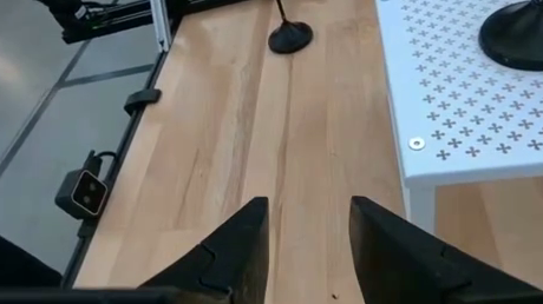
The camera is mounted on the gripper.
- In the left-right direction, how far is the black candle holder at pixel 540,37 from the fingers (metres)?
- 0.162 m to the right or so.
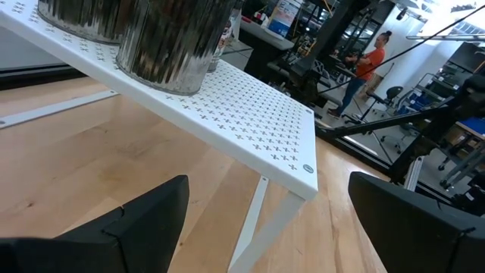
- In the left-right direction, how far is the white perforated board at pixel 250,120 from the fingers (metres)?
- 0.005 m to the left or so.
